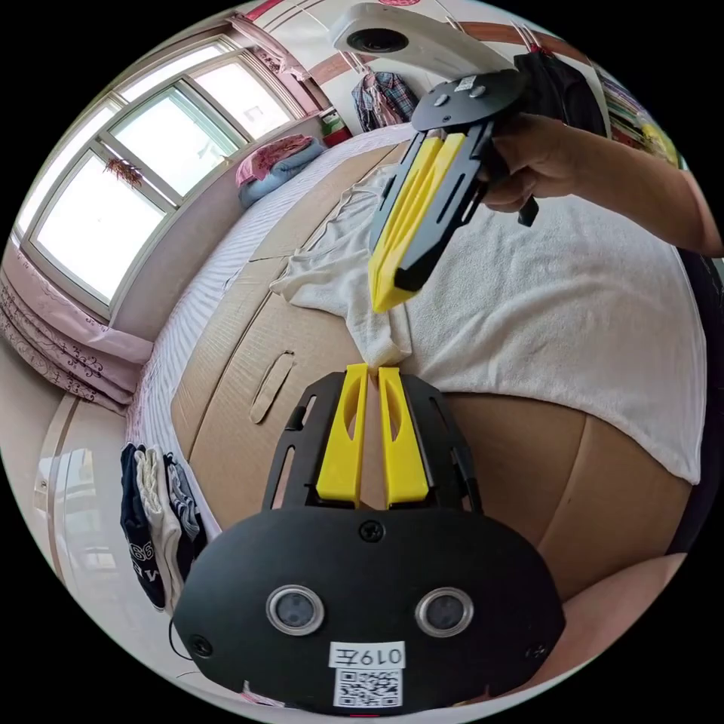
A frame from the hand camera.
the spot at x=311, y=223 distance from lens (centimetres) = 53.0
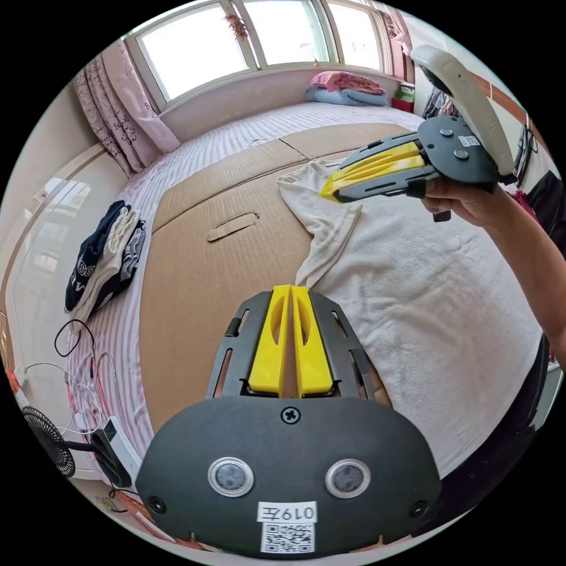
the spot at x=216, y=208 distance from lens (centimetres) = 41.2
